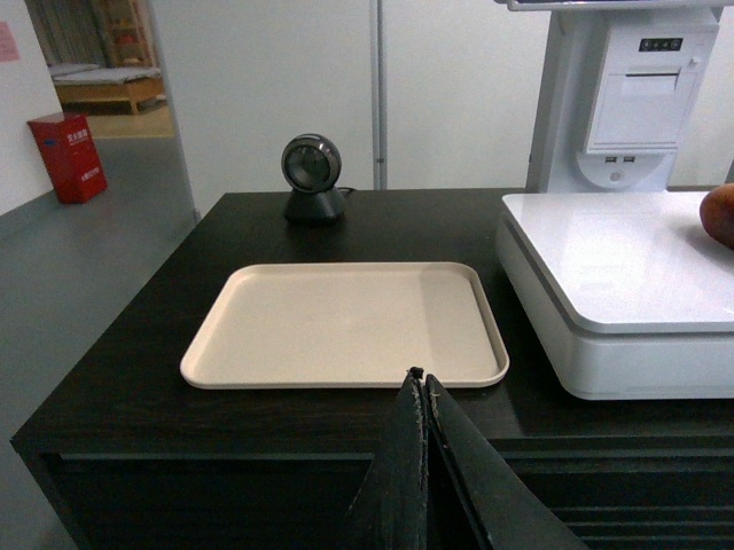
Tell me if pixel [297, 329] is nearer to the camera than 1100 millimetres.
yes
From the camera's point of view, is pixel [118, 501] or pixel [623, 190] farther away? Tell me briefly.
Pixel [623, 190], by depth.
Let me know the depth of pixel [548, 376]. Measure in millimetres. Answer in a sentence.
The depth is 414 millimetres.
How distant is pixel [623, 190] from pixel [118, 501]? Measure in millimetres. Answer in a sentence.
They're about 702 millimetres apart.
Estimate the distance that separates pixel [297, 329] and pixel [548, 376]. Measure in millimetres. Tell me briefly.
Roughly 253 millimetres in a straight line.
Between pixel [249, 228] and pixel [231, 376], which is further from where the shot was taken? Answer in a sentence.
Pixel [249, 228], it's more distant.
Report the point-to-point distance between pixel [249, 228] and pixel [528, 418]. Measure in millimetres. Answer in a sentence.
The distance is about 518 millimetres.
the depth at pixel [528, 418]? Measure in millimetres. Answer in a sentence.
That's 375 millimetres.
